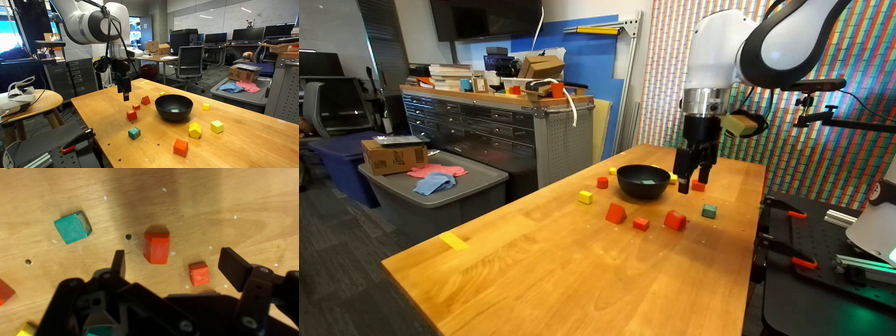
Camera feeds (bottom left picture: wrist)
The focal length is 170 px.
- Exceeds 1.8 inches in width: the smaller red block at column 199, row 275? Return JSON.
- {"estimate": false}
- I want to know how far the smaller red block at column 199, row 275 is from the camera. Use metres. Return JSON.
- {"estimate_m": 0.279}
